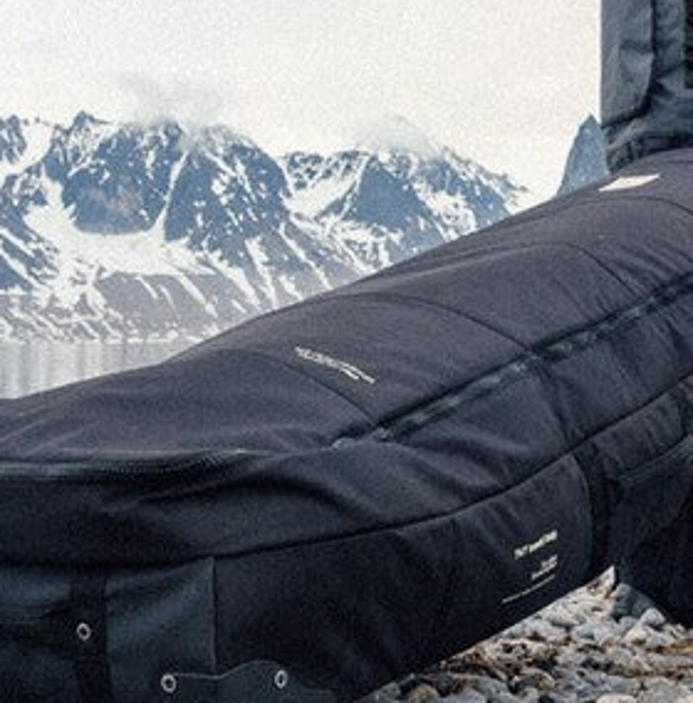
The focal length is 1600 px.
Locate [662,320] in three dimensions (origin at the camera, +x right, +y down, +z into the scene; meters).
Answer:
(0.95, -0.09, 4.77)

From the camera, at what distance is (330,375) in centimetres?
414

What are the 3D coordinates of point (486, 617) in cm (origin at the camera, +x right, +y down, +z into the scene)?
(37, 69, 428)

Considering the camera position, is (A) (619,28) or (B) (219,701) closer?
(B) (219,701)

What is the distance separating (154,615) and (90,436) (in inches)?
17.7

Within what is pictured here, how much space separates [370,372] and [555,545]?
2.34 feet

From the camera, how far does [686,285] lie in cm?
488

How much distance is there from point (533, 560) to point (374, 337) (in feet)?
2.39

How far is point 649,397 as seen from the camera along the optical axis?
4675mm

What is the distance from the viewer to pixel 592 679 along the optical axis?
5.21 meters

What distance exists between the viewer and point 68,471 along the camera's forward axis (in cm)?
372

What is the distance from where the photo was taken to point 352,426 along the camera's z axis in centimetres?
399

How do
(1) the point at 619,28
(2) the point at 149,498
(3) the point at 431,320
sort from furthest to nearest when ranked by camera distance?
(1) the point at 619,28, (3) the point at 431,320, (2) the point at 149,498

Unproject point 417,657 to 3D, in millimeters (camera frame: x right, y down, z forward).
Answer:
(182, 770, 4157)

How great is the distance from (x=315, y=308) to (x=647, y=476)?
1098 millimetres

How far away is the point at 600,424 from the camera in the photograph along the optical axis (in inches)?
177

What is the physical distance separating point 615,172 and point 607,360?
5.50 feet

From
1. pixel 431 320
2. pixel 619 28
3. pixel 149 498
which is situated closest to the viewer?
pixel 149 498

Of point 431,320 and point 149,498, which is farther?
point 431,320

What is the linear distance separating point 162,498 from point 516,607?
1.16 metres

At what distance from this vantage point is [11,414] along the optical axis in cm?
418

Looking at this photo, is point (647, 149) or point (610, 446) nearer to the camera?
point (610, 446)

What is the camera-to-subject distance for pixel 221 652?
3.73 metres
